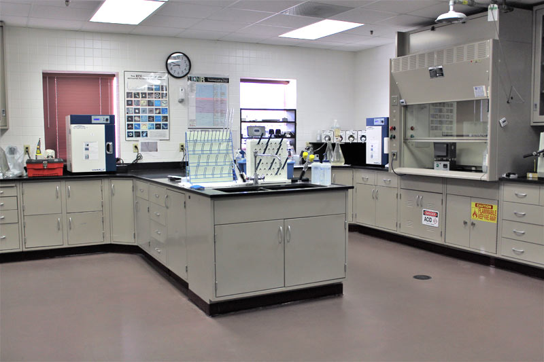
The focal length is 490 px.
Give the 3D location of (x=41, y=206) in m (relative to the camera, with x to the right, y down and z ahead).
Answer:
(-2.51, 0.28, 5.29)

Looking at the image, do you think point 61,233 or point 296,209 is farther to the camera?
point 61,233

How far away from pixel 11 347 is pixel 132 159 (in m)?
3.62

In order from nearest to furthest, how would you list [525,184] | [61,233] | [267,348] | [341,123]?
[267,348]
[525,184]
[61,233]
[341,123]

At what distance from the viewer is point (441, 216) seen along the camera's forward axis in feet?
17.5

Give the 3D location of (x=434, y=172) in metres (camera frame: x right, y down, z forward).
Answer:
(1.77, -0.10, 5.30)

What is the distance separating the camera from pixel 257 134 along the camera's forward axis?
4.25 m

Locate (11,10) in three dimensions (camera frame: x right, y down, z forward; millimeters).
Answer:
(-2725, -1788, 5090)

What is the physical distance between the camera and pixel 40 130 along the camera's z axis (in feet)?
19.7

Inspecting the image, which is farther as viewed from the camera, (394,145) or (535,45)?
(394,145)

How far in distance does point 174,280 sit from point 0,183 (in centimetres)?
223

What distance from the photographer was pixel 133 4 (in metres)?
5.03

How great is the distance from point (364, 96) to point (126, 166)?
3.80 metres

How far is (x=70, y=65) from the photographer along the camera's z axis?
19.9 ft

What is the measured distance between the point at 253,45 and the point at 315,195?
3.92 m

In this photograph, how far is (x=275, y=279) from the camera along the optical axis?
12.1 feet

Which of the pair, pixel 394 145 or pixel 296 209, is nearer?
pixel 296 209

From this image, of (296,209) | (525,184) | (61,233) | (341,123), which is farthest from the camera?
(341,123)

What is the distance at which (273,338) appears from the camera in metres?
3.17

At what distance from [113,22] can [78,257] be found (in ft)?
8.95

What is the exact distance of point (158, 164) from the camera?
6.56 metres

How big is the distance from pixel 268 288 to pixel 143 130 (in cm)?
358

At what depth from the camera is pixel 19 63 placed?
582 cm
